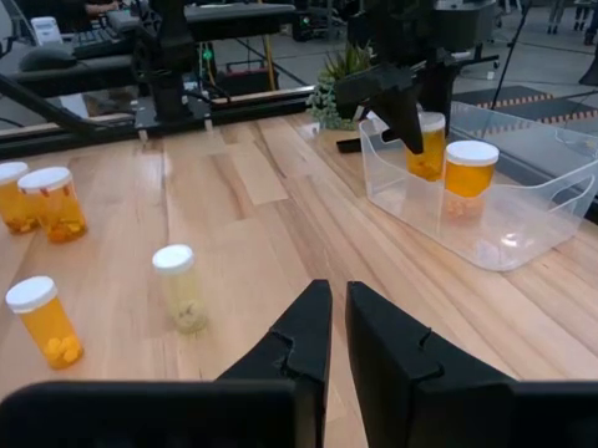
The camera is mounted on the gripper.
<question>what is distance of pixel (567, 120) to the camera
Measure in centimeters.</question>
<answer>305.8 centimeters</answer>
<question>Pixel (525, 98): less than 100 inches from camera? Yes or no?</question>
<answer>No</answer>
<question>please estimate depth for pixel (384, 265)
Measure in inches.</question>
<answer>13.9 inches</answer>
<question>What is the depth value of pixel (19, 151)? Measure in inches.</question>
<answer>25.7 inches</answer>
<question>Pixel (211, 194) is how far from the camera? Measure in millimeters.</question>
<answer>491 millimeters</answer>
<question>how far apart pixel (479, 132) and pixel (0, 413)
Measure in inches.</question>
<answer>20.0 inches</answer>
